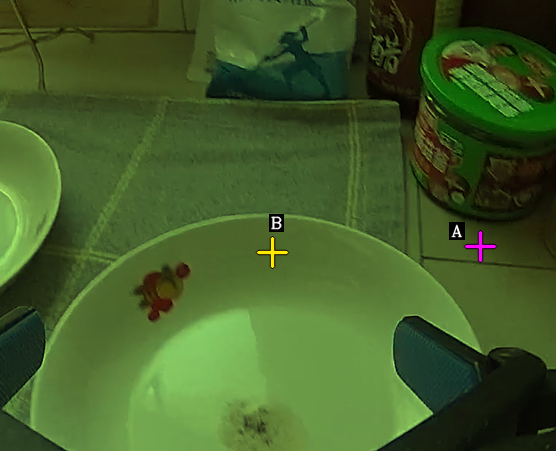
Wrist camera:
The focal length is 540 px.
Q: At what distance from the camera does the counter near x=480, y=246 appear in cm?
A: About 30 cm.
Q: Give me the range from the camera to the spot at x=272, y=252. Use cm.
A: About 26 cm.
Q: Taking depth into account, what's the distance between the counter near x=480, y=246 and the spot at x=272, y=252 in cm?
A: About 13 cm.
